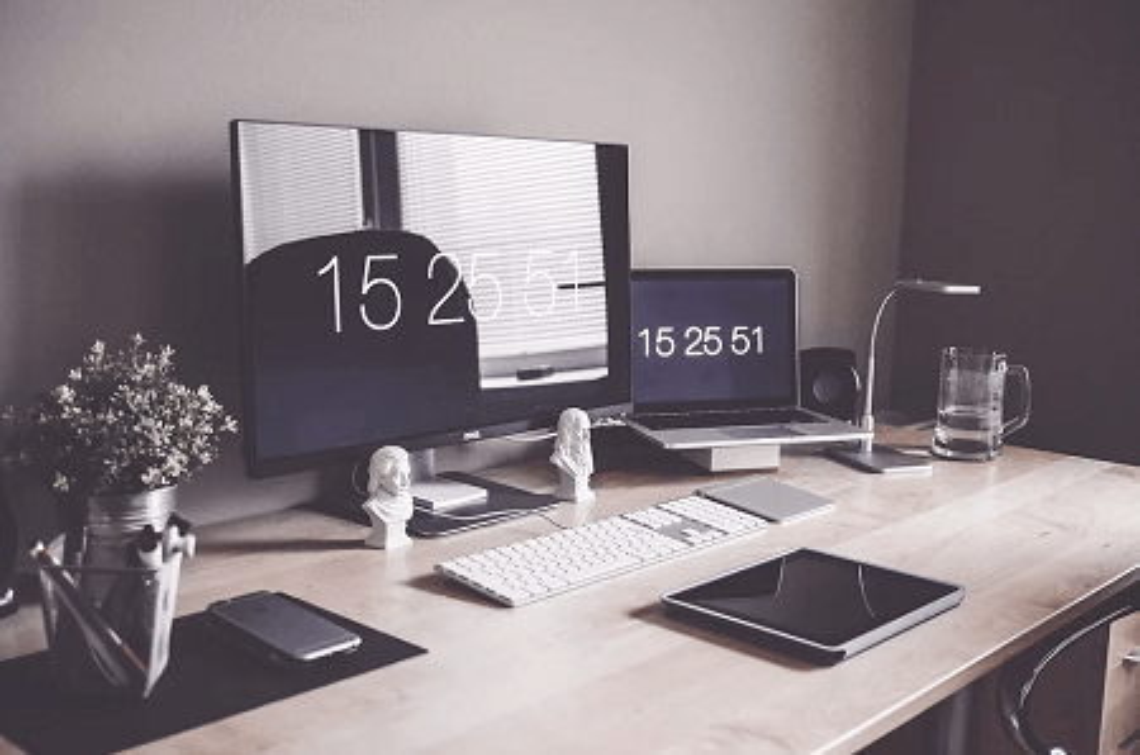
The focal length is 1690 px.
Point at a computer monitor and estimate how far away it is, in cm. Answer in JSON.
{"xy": [424, 287], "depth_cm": 182.8}
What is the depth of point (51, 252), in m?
1.668
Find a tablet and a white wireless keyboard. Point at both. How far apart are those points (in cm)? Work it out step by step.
Tablet: at (814, 604), depth ≈ 159.0 cm
White wireless keyboard: at (599, 551), depth ≈ 170.8 cm
Offset across the image ≈ 20.4 cm
Depth offset = 170.8 - 159.0 = 11.8 cm
Straight-line distance = √(offset across the image² + depth offset²) = √(20.4² + 11.8²) = 23.6 cm
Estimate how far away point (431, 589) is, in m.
1.630
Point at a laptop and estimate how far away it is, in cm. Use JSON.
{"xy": [720, 361], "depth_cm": 220.9}
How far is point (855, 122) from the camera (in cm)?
256.2
